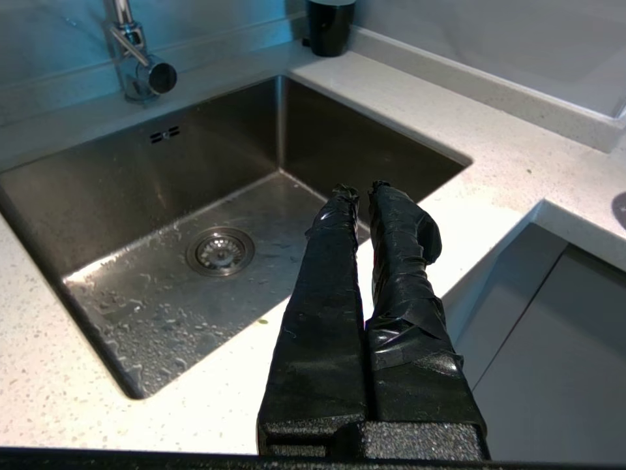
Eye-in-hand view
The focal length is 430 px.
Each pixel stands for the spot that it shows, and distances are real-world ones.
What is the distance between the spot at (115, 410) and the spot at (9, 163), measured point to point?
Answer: 39.2 cm
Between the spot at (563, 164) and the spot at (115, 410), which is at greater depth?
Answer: The spot at (563, 164)
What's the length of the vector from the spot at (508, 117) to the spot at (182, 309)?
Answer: 57.5 cm
